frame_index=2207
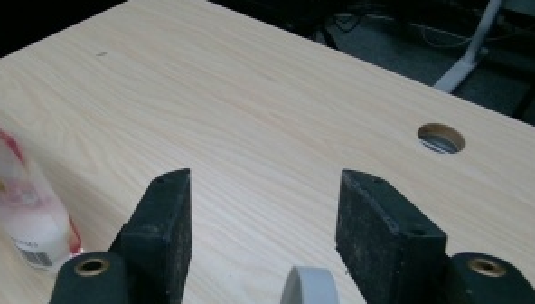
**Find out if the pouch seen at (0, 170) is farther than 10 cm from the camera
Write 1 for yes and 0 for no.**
1

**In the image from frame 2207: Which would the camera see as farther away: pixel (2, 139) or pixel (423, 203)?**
pixel (423, 203)

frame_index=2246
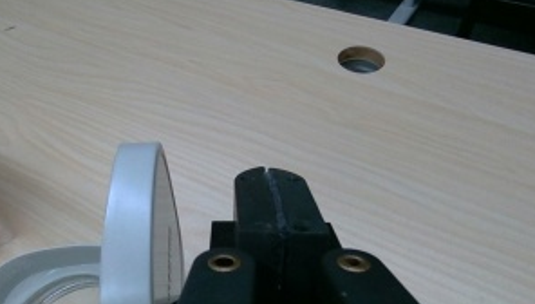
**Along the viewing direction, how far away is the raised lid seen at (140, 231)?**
9.5 cm

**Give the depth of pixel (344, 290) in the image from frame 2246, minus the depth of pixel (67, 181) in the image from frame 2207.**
-31.9 cm

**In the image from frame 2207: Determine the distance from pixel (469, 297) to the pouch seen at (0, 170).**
24.9 cm

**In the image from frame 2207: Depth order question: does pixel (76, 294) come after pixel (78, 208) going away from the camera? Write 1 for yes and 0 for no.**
0

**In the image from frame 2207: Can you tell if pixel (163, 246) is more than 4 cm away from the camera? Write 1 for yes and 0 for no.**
1

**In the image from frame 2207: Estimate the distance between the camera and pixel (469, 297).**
6.2 cm

